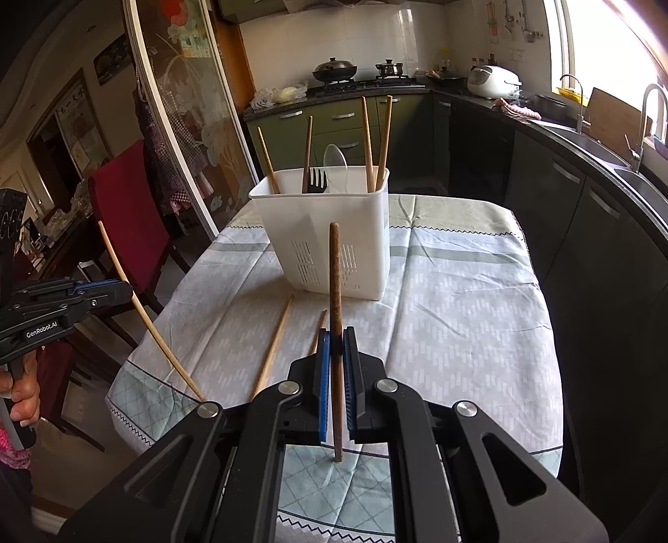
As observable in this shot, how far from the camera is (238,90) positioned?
55.51 inches

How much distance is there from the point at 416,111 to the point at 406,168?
455mm

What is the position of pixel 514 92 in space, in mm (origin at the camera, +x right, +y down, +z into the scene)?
(1026, -1028, 880)

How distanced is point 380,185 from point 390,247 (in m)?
0.170

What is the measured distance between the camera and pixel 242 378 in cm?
28.2

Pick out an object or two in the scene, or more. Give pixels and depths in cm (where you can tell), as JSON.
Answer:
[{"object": "red chair", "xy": [129, 217], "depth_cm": 82.5}, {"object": "white utensil holder", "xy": [313, 226], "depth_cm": 25.9}, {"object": "clear spoon", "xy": [335, 165]}]

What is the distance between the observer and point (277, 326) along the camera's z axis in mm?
328

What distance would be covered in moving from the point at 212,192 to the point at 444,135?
1408 millimetres

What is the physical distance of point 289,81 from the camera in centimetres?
163.6

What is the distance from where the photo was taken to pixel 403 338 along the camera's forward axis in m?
0.282

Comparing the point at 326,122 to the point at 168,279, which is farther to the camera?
the point at 168,279

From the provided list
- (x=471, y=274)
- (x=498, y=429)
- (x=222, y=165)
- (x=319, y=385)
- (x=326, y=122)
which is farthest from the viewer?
(x=326, y=122)

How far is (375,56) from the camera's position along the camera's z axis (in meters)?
1.484

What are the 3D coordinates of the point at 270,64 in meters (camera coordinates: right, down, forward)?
(-0.491, -1.699, 1.515)

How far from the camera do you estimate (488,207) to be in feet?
1.395

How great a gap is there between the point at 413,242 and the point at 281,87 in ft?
6.669

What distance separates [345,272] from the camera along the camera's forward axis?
302mm

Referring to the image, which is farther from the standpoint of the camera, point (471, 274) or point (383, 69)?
point (383, 69)
